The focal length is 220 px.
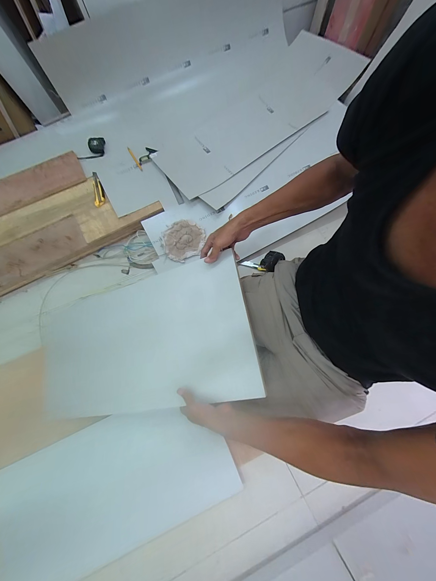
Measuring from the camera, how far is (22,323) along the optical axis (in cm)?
87.5

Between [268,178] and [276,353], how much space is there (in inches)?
29.23

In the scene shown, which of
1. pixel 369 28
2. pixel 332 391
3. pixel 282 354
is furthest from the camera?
pixel 369 28

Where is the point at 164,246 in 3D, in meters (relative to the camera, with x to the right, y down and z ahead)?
(-0.211, -0.172, 0.851)

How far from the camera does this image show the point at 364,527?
60.0cm

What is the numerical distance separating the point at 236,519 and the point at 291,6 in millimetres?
2290

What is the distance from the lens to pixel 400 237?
212 mm

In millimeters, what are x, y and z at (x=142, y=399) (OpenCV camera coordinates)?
(-214, 307, 608)

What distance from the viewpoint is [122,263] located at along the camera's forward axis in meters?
0.913

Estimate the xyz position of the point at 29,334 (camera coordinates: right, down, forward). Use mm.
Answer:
(-763, 177, 870)

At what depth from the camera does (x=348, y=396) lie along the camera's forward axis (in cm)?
49.1

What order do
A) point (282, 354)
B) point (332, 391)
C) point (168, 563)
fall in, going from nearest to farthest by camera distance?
point (332, 391), point (282, 354), point (168, 563)

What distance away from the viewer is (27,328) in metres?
0.875

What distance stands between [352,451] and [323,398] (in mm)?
185

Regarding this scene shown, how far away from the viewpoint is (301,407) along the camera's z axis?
0.516m

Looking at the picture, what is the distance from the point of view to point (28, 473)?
27.76 inches

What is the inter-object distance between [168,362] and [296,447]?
36.4 cm

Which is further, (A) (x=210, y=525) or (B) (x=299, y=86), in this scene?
(B) (x=299, y=86)

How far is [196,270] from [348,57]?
1509 millimetres

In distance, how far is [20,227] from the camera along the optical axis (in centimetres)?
88.7

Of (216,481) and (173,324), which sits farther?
(216,481)

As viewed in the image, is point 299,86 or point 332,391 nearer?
point 332,391

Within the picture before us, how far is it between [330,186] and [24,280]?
1129 millimetres
